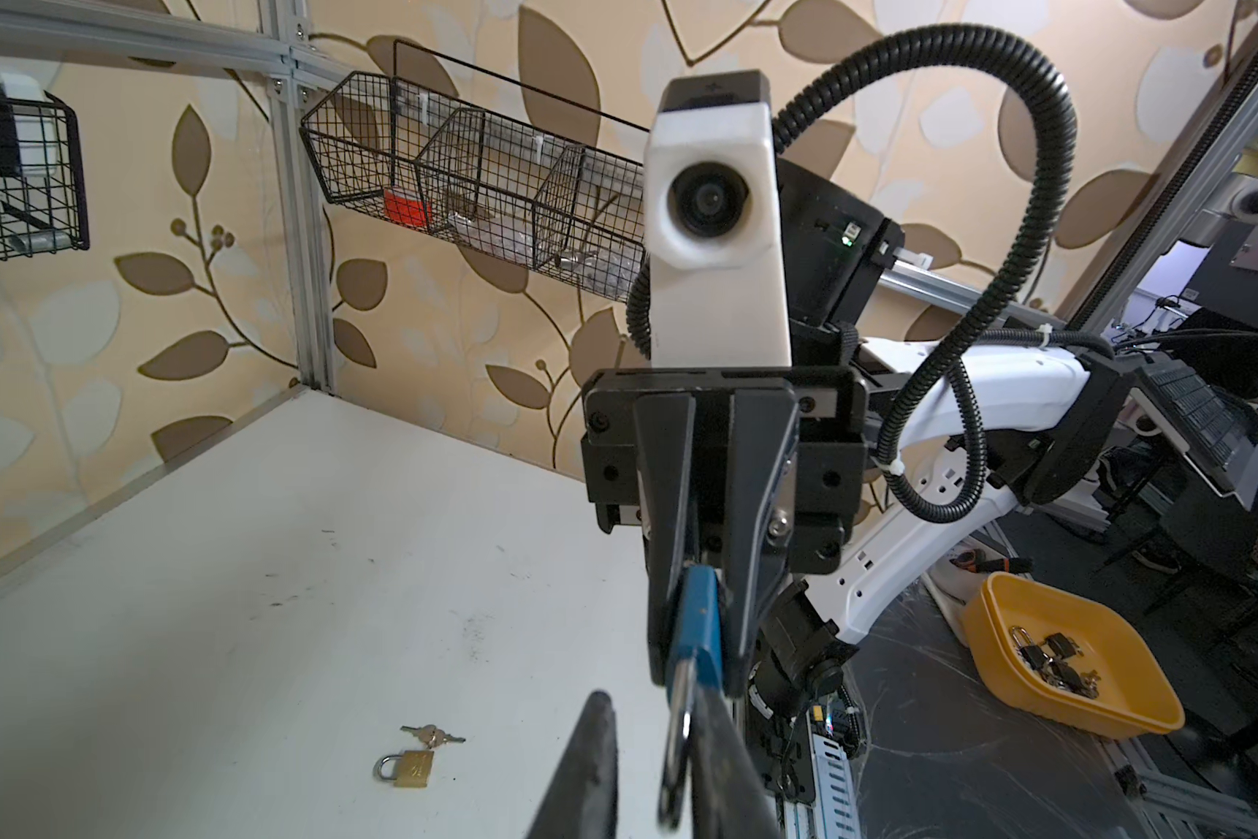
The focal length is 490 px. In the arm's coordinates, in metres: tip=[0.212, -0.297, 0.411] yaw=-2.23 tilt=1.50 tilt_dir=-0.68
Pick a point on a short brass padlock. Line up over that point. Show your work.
Short brass padlock: at (417, 759)
Where the gripper would land: below the image
Gap right in the image ≈ -0.113 m
Gap up in the image ≈ 0.179 m
Image right, in the arm's axes = (cos(yaw), sin(yaw)) = (cos(-2.23), sin(-2.23)) = (-0.612, -0.790)
Image up, in the arm's axes = (-sin(yaw), cos(yaw)) = (0.790, -0.612)
Move = gap right * image right + gap up * image up = -0.113 * (-0.612, -0.790) + 0.179 * (0.790, -0.612) = (0.211, -0.020) m
Target = tip + move = (0.212, -0.297) + (0.211, -0.020) = (0.423, -0.317) m
Distance to move = sqrt(0.211^2 + (-0.020)^2) = 0.212 m
Lined up already (within 0.02 m)? 0.212 >= 0.02, so no
